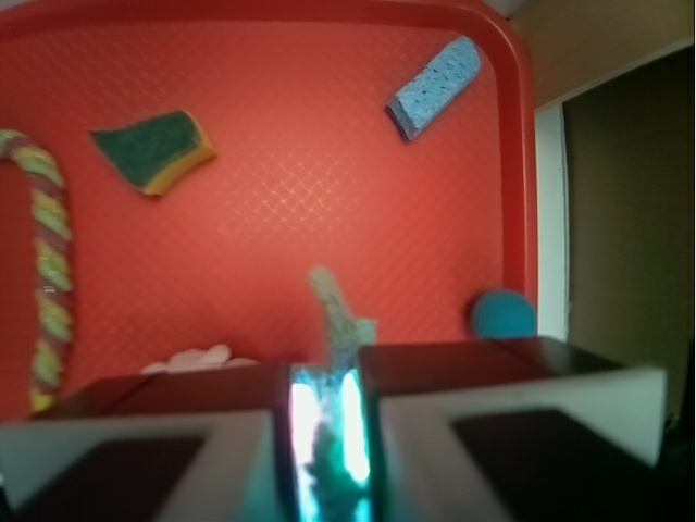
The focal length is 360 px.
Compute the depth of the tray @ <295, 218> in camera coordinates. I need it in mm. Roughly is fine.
227 millimetres

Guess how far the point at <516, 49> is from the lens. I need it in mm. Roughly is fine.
216 millimetres

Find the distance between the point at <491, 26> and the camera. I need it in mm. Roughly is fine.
213 millimetres

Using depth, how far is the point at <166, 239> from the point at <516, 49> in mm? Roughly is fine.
249 millimetres

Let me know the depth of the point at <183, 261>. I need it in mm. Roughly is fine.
220 millimetres

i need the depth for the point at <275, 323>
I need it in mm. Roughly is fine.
231 millimetres

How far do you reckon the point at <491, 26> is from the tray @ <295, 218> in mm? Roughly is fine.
172 millimetres

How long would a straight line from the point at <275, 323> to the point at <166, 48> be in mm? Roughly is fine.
182 millimetres

